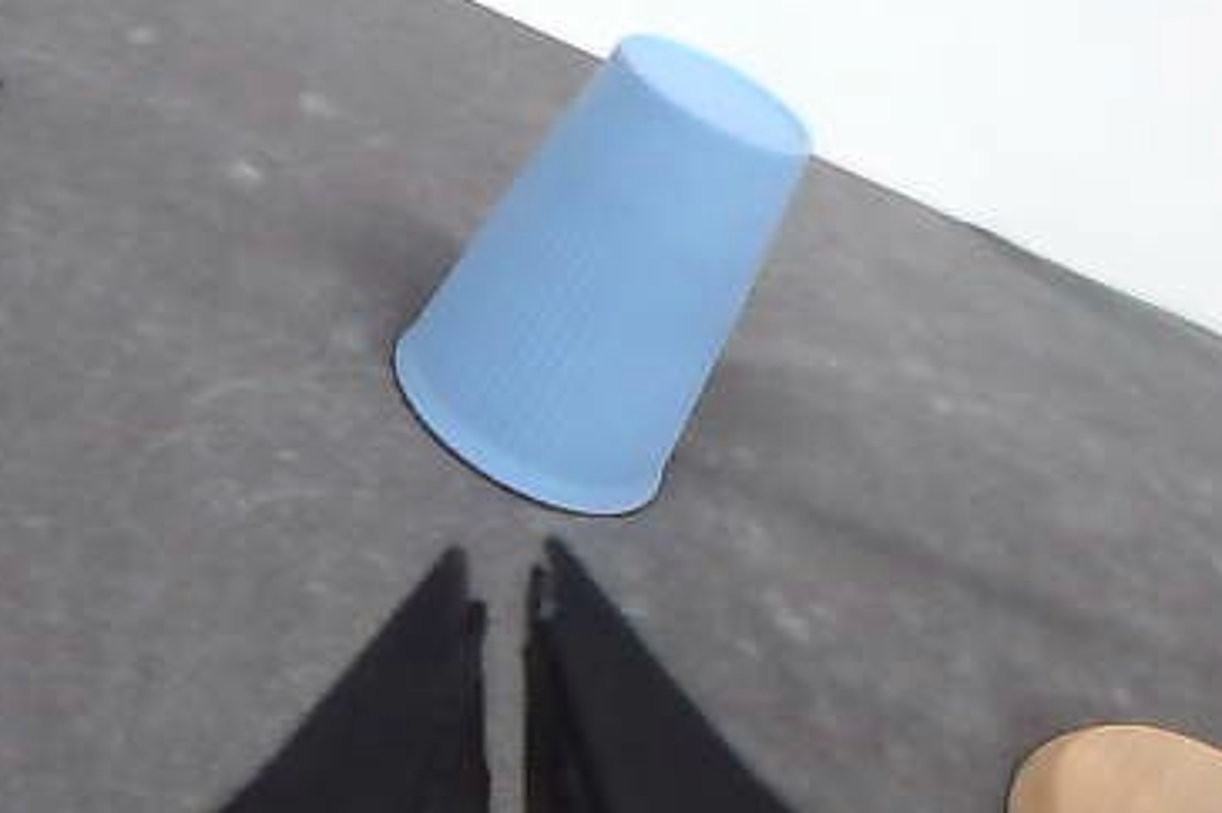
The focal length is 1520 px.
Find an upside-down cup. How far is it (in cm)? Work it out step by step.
Position in the image: (595, 277)
Edge pixels: (494, 483), (707, 56)
Size in the image = sqrt((707 - 494)^2 + (483 - 56)^2) = 477 px
Real size ≈ 12.5 cm
Depth = focal length * real size / size in the image = 1520 * 12.5 / 477 = 39.8 cm
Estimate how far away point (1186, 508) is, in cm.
60.7
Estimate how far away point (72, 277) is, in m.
0.390
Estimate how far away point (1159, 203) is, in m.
0.804
